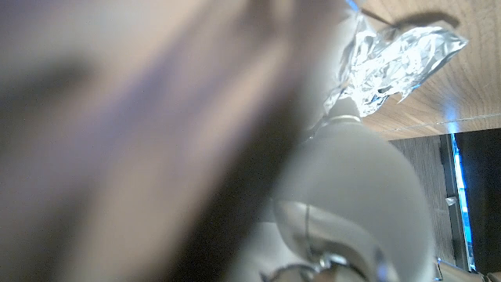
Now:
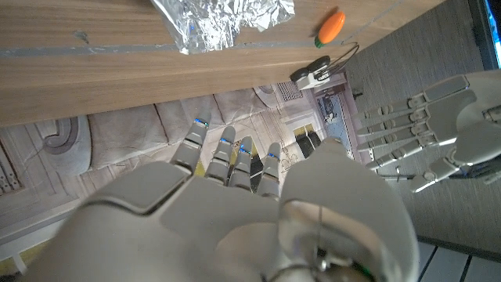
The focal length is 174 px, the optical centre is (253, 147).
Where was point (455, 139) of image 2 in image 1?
out of view
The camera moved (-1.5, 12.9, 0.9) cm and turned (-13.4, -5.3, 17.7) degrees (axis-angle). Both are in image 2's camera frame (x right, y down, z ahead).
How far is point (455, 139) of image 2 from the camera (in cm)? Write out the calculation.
In image 1: out of view, so can't triangulate
Depth by eye ≈ 25.4 cm
